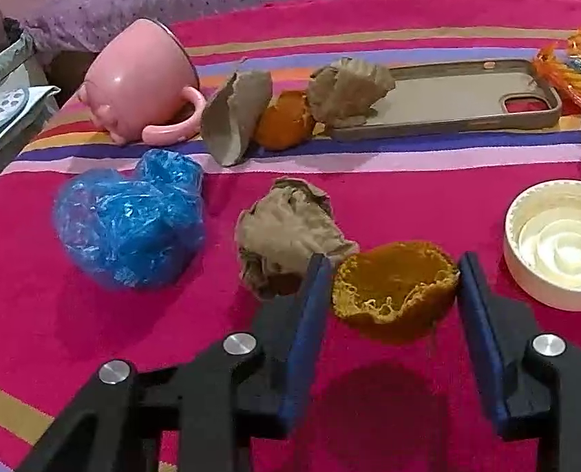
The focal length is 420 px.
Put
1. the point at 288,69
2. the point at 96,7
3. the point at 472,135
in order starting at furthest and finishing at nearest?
1. the point at 96,7
2. the point at 288,69
3. the point at 472,135

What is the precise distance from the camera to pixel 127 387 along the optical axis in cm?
7.1

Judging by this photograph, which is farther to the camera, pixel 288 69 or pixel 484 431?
pixel 288 69

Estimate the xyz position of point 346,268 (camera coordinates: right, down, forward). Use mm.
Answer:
(16, 9, 123)

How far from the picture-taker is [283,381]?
7.6 cm

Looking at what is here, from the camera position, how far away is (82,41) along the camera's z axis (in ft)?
3.687

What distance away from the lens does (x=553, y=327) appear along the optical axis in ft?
0.437

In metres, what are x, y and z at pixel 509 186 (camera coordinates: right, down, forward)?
(0.106, -0.022, 0.188)

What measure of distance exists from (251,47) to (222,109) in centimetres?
15.9

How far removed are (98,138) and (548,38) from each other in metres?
0.378

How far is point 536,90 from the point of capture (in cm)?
23.5

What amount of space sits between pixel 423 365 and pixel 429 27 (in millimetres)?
291

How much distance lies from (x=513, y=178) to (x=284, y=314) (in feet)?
0.511

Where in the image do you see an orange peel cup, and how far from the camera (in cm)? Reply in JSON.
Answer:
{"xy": [394, 292], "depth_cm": 11.3}

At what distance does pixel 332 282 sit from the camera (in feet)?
0.391

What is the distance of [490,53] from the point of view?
0.904ft

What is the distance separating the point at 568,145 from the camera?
197 millimetres

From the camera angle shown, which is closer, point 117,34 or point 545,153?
point 545,153

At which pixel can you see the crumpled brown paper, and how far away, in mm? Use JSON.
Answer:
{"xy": [290, 237], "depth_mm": 150}
